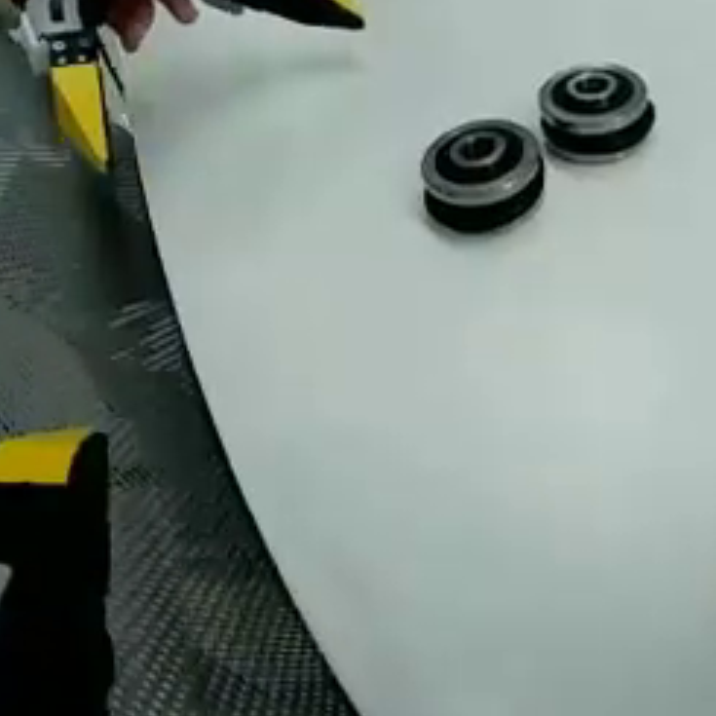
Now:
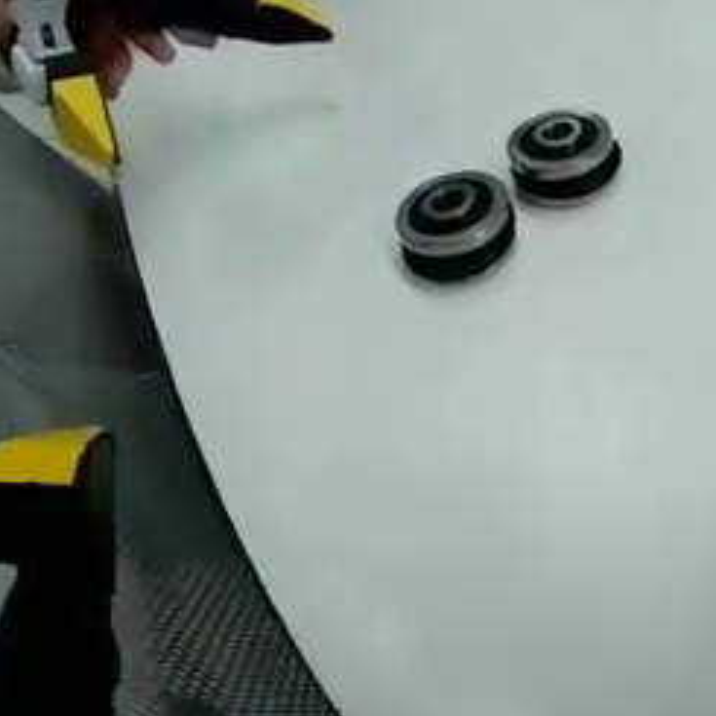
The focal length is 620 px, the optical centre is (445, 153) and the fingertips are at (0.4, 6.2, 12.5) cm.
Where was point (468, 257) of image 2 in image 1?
[493, 209]
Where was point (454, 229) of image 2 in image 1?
[481, 179]
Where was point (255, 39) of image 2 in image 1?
[282, 15]
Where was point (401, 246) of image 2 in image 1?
[425, 193]
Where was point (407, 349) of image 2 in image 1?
[423, 305]
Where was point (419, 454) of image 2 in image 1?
[433, 417]
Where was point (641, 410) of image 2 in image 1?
[665, 382]
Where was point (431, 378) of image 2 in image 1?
[445, 335]
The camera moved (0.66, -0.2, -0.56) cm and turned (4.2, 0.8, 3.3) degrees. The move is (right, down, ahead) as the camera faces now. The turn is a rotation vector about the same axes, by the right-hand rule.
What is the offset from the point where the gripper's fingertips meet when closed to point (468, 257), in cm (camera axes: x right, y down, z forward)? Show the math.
In image 1: (493, 209)
Lens distortion: small
Corrected for the turn = (493, 209) rotated by (-4.2, -0.8, -3.3) degrees = (489, 252)
Shift in x = 489 - 468 = 21 px
Pixels from centre = 489 - 445 = 44 px
Depth = (focal length * move right - pixels from centre * move ahead) / shift = (620 * 0.66 - 44 * (-0.56)) / 21 = (409.2 - (-24.64)) / 21 = 433.84 / 21 = 20.7 cm
Right of the camera = (x - centre x) * depth / focal length = (468 - 445) * 20.7 / 620 = 0.8 cm
Down from the camera = (y - centre y) * depth / focal length = (257 - 153) * 20.7 / 620 = 3.5 cm
Offset = (right, down, depth) - fingertips = (0.8, 3.5, 20.7) - (0.4, 6.2, 12.5) = (0.4, -2.7, 8.2) cm
Would closing now pinch that exact spot? no
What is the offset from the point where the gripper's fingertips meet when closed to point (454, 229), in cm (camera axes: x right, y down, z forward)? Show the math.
In image 1: (481, 179)
Lens distortion: small
Corrected for the turn = (481, 179) rotated by (-4.2, -0.8, -3.3) degrees = (475, 223)
Shift in x = 475 - 454 = 21 px
Pixels from centre = 475 - 445 = 30 px
Depth = (focal length * move right - pixels from centre * move ahead) / shift = (620 * 0.66 - 30 * (-0.56)) / 21 = (409.2 - (-16.8)) / 21 = 426 / 21 = 20.3 cm
Right of the camera = (x - centre x) * depth / focal length = (454 - 445) * 20.3 / 620 = 0.3 cm
Down from the camera = (y - centre y) * depth / focal length = (229 - 153) * 20.3 / 620 = 2.5 cm
Offset = (right, down, depth) - fingertips = (0.3, 2.5, 20.3) - (0.4, 6.2, 12.5) = (-0.1, -3.7, 7.8) cm
Would closing now pinch that exact spot? no
